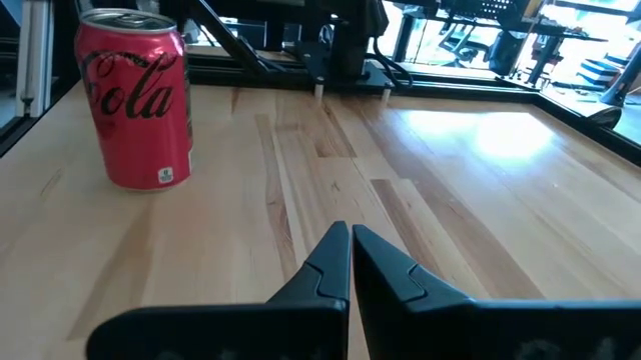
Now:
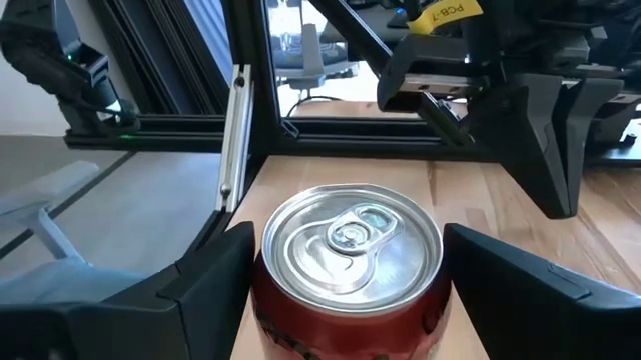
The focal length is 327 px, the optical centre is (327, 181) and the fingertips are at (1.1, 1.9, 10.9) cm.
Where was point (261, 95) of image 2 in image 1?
[63, 16]
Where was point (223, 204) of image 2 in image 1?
[26, 111]
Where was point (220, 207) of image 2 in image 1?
[23, 113]
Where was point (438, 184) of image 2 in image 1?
[238, 101]
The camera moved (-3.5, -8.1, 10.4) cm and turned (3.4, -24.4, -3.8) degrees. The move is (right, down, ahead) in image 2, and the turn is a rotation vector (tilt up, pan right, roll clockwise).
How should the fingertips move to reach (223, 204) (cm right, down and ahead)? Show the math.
In image 1: (26, 111)
Lens distortion: small
Without the rotation = (26, 111) rotated by (-3.4, 24.4, 3.8) degrees = (224, 133)
Shift in y = 133 − 204 = -71 px
Pixels from centre = 133 − 181 = -48 px
Depth = (focal length × move down − pixels from centre × move ahead) / shift = (327 × (-8.1) − (-48) × 10.4) / (-71) = (-2648.7 − (-499.2)) / (-71) = -2149.5 / (-71) = 30.3 cm
Right of the camera = (x − centre x) × depth / focal length = (223 − 327) × 30.3 / 327 = -9.6 cm
Down from the camera = (y − centre y) × depth / focal length = (204 − 181) × 30.3 / 327 = 2.1 cm
Offset = (right, down, depth) − fingertips = (-9.6, 2.1, 30.3) − (1.1, 1.9, 10.9) = (-10.7, 0.2, 19.4) cm
Between the fingers? no
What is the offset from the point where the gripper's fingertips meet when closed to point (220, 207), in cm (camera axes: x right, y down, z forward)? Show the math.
In image 1: (23, 113)
Lens distortion: small
Without the rotation = (23, 113) rotated by (-3.4, 24.4, 3.8) degrees = (222, 135)
Shift in y = 135 − 207 = -72 px
Pixels from centre = 135 − 181 = -46 px
Depth = (focal length × move down − pixels from centre × move ahead) / shift = (327 × (-8.1) − (-46) × 10.4) / (-72) = (-2648.7 − (-478.4)) / (-72) = -2170.3 / (-72) = 30.1 cm
Right of the camera = (x − centre x) × depth / focal length = (220 − 327) × 30.1 / 327 = -9.8 cm
Down from the camera = (y − centre y) × depth / focal length = (207 − 181) × 30.1 / 327 = 2.4 cm
Offset = (right, down, depth) − fingertips = (-9.8, 2.4, 30.1) − (1.1, 1.9, 10.9) = (-10.9, 0.5, 19.2) cm
Between the fingers? no
